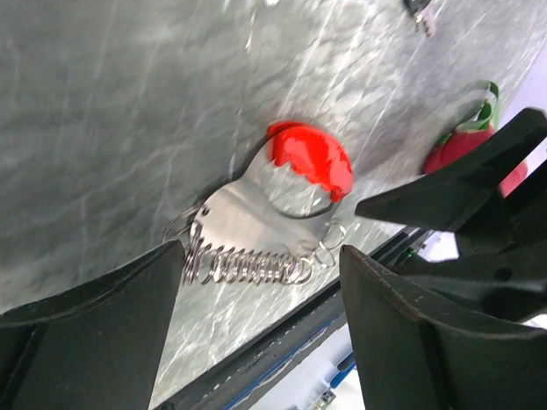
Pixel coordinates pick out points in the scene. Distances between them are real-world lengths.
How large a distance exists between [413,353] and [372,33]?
17.1 cm

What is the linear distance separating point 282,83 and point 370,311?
10.6 cm

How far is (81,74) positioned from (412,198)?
205 millimetres

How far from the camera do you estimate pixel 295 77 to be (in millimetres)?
161

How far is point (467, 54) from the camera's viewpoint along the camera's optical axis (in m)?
0.304

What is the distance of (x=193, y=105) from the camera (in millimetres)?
129

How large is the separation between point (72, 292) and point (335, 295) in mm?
357

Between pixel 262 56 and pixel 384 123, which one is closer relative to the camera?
pixel 262 56

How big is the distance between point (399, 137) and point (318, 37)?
0.161 m

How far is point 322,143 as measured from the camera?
0.192 metres

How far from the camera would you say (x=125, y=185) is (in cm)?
12.6

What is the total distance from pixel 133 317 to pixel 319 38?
13.8 centimetres

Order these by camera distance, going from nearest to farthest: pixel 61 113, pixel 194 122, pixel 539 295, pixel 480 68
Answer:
pixel 61 113, pixel 194 122, pixel 539 295, pixel 480 68

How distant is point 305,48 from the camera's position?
15.5 centimetres

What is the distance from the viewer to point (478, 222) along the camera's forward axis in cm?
23.1

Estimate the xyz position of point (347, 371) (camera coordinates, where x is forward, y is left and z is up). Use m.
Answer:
(0.775, -0.168, -0.380)

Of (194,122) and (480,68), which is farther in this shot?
(480,68)

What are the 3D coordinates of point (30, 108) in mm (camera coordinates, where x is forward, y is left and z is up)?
(92, 66, 26)

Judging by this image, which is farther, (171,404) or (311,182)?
(171,404)

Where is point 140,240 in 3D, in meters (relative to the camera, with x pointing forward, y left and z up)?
(0.146, 0.057, -0.015)

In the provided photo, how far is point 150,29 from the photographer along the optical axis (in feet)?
0.339

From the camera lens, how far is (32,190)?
0.340ft

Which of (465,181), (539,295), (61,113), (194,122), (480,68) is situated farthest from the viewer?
(480,68)
